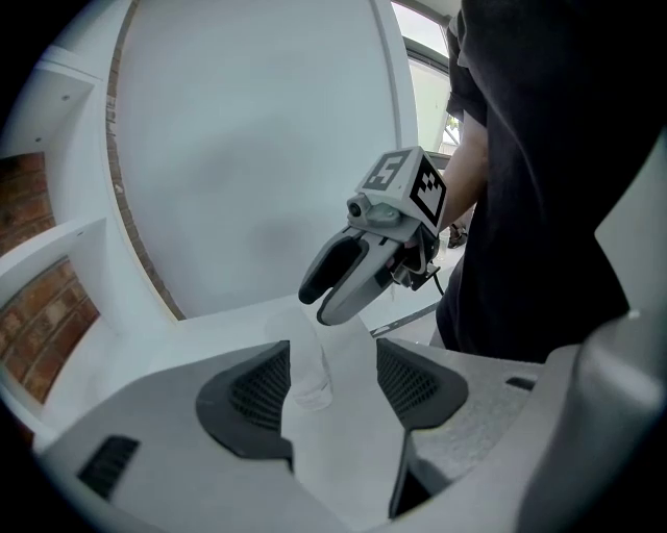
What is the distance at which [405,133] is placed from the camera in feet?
1.579

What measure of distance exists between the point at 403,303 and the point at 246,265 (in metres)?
0.816

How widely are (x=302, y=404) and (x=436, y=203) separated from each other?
220 millimetres

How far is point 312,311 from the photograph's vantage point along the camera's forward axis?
10.33 inches

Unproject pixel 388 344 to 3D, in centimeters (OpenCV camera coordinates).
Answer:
(3.1, 4.7, 8.5)

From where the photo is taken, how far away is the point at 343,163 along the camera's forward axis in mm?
495

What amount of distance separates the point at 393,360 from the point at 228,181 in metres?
0.594

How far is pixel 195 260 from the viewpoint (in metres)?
0.478

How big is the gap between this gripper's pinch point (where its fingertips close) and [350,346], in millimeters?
107

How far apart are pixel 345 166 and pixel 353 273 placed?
20.05 inches

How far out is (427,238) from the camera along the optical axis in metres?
0.138

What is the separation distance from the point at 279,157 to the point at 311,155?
0.333 ft

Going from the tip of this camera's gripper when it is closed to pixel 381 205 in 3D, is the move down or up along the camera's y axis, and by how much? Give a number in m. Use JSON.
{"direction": "up", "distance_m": 0.116}

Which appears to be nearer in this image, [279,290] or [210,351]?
[210,351]

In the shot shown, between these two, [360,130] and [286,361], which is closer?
[286,361]

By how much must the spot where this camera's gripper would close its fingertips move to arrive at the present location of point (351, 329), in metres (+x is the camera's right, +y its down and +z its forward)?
(0.017, 0.042, 0.113)

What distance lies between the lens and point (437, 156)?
2.725 ft

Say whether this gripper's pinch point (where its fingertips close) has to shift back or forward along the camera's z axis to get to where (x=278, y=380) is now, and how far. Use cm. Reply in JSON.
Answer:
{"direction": "back", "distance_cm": 4.1}

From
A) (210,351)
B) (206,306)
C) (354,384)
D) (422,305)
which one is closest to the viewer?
(354,384)

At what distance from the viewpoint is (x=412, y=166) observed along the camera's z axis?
11.3 centimetres

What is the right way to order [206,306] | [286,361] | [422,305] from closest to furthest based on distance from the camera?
1. [286,361]
2. [206,306]
3. [422,305]

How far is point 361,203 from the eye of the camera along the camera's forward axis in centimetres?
16.5

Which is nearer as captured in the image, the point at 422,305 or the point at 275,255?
the point at 275,255

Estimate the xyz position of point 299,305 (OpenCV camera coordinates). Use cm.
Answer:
(-6.5, 7.3, 27.9)

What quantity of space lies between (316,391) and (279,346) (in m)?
0.056

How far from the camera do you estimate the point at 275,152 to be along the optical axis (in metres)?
0.417

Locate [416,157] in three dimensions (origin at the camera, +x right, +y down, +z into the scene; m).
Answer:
(0.071, -0.094, 0.113)
